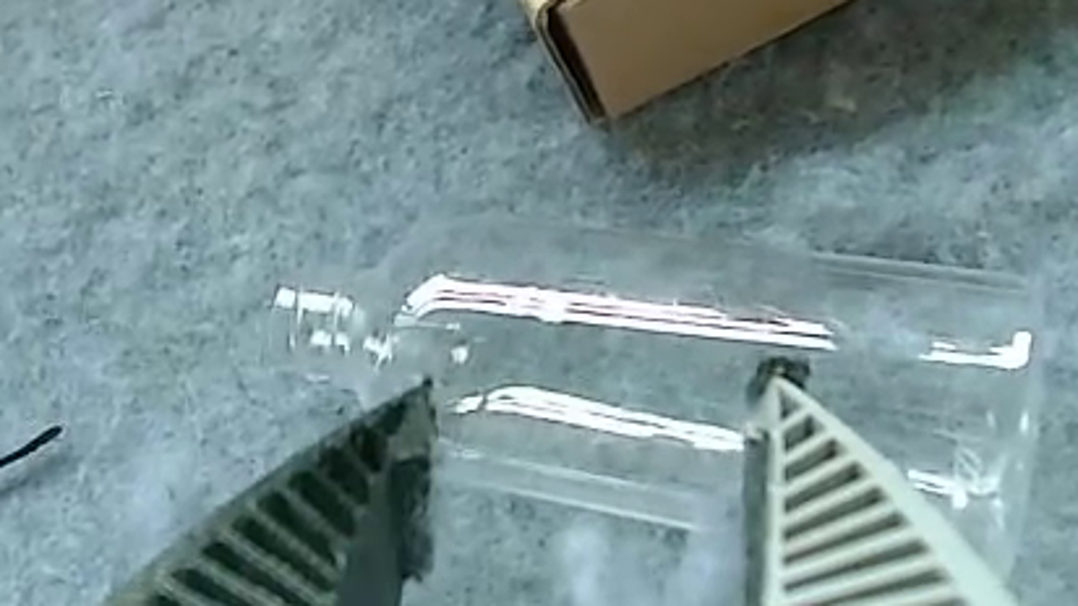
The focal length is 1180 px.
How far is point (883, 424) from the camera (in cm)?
18.0
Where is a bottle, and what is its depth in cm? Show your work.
Location: (588, 356)
Opposite edges: (275, 323), (1035, 427)
Apparent size = √((1035 - 275)² + (427 - 323)²) = 767 px
True size ≈ 12.7 cm
Depth = focal length × true size / apparent size = 1180 × 12.7 / 767 = 19.5 cm
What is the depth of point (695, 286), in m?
0.20
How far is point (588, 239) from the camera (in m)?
0.20
